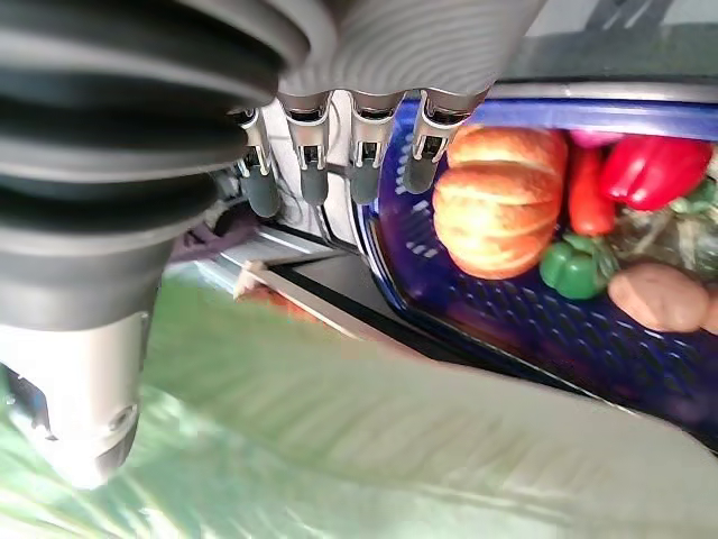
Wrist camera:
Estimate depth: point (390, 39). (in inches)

Somewhere near 2.9 inches.

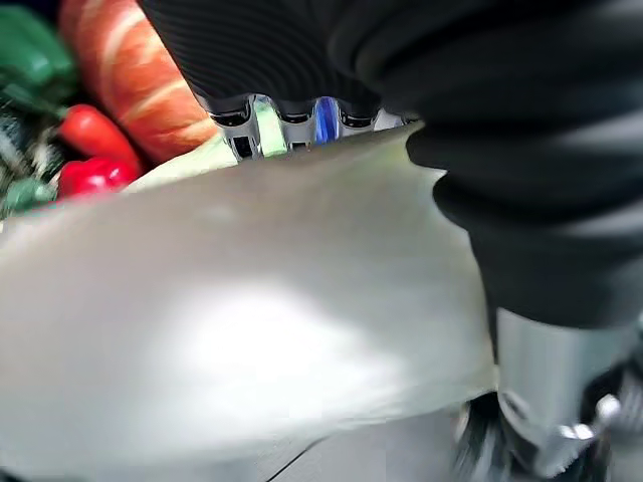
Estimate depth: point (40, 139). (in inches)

Somewhere near 11.6 inches.

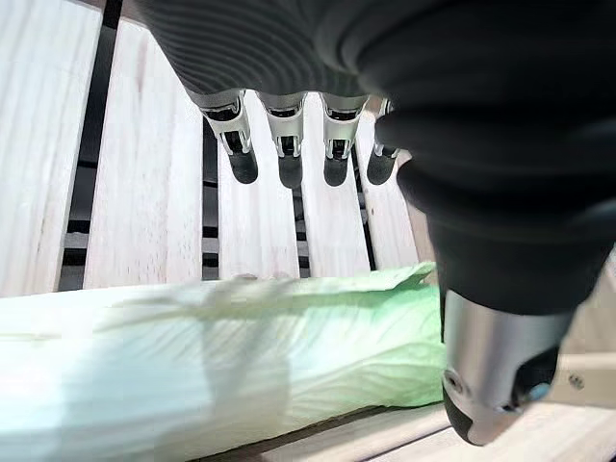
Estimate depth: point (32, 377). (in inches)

Somewhere near 4.0 inches.

